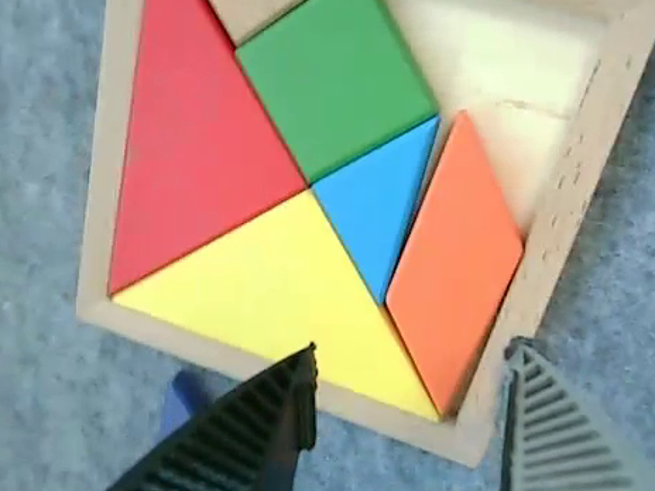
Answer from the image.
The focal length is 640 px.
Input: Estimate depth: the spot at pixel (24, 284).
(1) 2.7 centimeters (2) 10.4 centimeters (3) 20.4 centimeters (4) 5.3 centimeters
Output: (3) 20.4 centimeters
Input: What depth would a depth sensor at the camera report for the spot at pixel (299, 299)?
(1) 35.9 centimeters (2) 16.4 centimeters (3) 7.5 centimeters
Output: (2) 16.4 centimeters
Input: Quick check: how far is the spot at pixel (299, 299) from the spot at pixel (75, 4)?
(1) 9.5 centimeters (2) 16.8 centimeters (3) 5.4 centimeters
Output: (1) 9.5 centimeters
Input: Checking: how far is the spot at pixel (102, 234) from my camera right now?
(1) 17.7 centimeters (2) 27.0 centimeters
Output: (1) 17.7 centimeters
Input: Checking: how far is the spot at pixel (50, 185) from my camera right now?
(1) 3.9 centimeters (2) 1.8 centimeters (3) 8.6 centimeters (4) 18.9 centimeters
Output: (4) 18.9 centimeters
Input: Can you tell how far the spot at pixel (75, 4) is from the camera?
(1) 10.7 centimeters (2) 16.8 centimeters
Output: (2) 16.8 centimeters
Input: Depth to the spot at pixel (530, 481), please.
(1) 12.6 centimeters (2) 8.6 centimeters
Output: (2) 8.6 centimeters
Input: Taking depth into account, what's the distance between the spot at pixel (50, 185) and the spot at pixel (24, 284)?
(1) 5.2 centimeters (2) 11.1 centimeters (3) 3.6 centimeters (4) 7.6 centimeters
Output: (3) 3.6 centimeters
